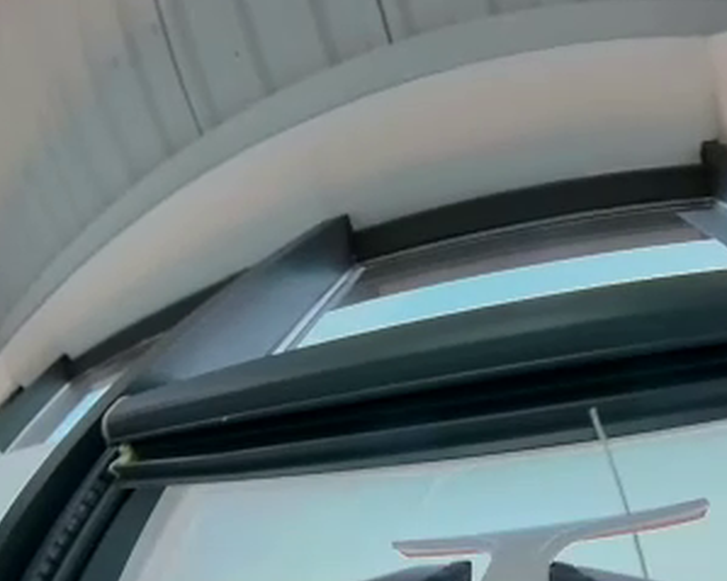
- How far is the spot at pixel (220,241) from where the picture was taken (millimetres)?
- 1177 millimetres
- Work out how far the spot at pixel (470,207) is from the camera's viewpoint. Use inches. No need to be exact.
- 34 inches
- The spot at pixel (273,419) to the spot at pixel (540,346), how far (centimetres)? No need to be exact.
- 18 centimetres
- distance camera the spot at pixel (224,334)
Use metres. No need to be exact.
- 0.57 metres
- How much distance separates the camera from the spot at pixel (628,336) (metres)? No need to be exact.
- 0.15 metres
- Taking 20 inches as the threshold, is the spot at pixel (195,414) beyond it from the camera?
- No
